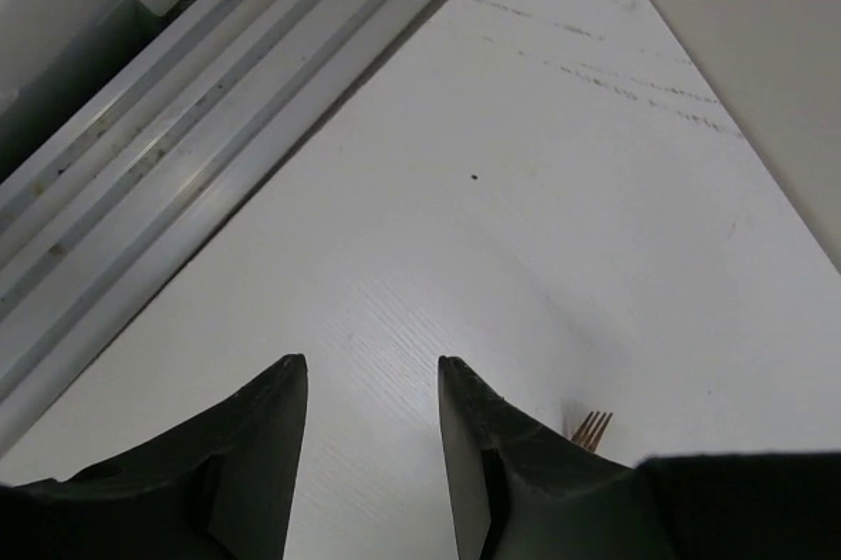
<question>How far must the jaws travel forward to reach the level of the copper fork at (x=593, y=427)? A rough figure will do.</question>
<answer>11 centimetres.</answer>
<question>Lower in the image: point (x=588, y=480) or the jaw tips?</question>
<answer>Point (x=588, y=480).</answer>
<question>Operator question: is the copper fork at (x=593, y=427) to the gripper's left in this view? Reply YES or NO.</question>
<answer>NO.</answer>
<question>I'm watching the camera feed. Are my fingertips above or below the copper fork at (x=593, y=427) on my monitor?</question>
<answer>Above.</answer>
